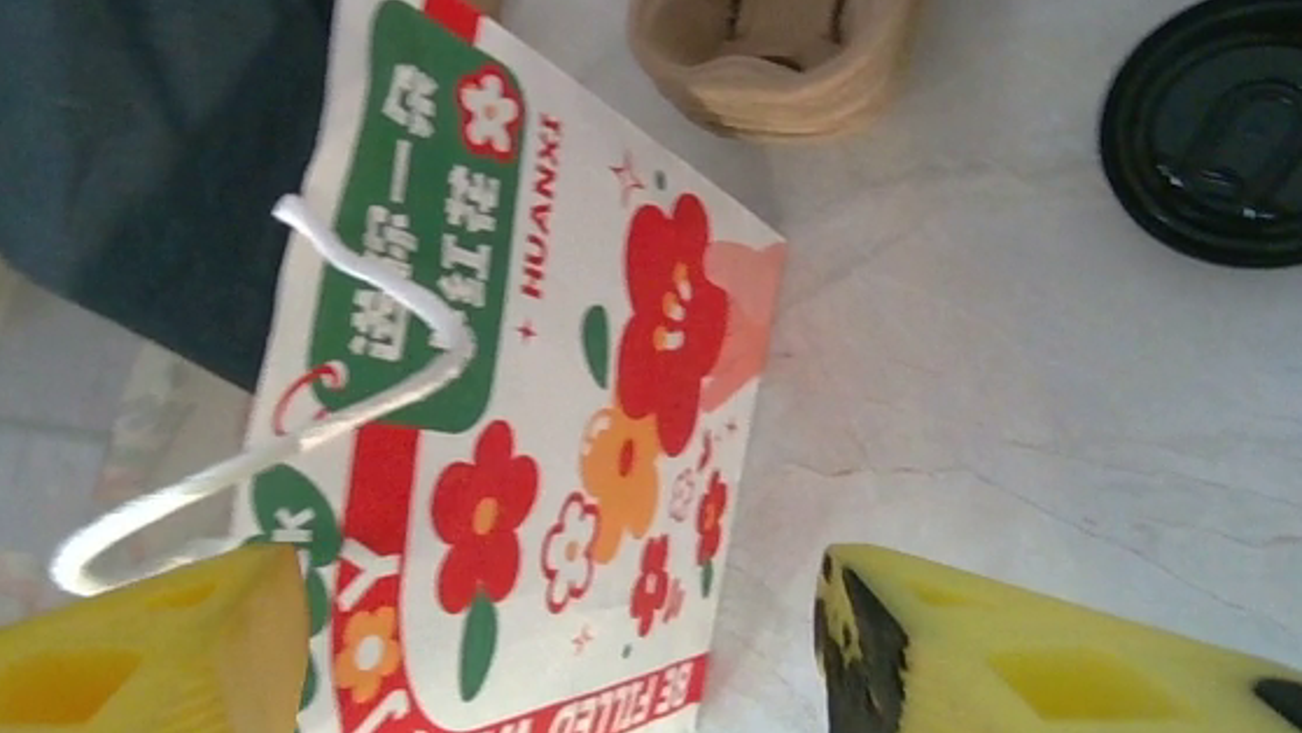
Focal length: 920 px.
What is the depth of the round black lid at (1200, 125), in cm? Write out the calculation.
Actual span ≈ 8.5 cm
Opposite edges: (1200, 3), (1200, 260)
Span in pixels = 260 - 3 = 257 px
Distance from the camera = focal length * actual span / span in pixels = 920 * 8.5 / 257 = 30.4 cm
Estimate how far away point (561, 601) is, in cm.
26.2
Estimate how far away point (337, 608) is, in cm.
18.7
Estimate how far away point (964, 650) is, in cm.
6.7
